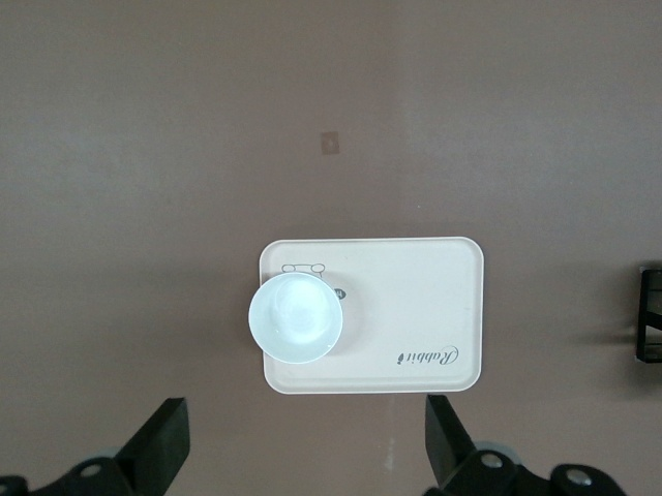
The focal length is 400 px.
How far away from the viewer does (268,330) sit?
0.532m

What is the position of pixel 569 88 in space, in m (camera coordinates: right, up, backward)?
(0.311, 0.217, -0.525)

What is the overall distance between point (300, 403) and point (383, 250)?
25.2cm

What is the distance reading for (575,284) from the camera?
0.554 meters

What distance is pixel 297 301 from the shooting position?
0.544 metres

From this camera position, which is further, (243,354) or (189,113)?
(243,354)

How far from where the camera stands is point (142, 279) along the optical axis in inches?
22.17

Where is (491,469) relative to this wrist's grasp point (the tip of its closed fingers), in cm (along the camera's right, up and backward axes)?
(5.0, 0.7, 6.4)

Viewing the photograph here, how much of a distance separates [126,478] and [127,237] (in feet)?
1.691

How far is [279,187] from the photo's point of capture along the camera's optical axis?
21.49 inches

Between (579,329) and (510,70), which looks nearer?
(510,70)

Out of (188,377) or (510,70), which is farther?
(188,377)

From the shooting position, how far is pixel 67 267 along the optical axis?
563mm

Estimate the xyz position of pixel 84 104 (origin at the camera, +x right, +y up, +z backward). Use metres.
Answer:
(-0.338, 0.200, -0.538)

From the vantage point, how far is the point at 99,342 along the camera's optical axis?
1.885 ft

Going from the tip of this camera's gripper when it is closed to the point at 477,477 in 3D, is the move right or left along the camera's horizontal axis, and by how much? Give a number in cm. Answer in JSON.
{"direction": "right", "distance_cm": 4.5}

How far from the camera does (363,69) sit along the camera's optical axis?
1.729 ft

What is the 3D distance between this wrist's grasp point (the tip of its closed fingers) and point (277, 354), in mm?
366

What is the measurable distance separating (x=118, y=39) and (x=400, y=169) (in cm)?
41.4

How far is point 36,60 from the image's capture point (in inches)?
20.95

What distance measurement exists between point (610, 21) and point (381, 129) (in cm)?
32.5

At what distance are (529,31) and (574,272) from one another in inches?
12.90

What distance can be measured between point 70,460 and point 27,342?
18.9 centimetres

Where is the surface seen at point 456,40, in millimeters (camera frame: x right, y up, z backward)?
(160, 277, -521)

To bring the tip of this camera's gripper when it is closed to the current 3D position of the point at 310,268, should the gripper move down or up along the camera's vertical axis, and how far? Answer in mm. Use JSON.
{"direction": "up", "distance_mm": 41}
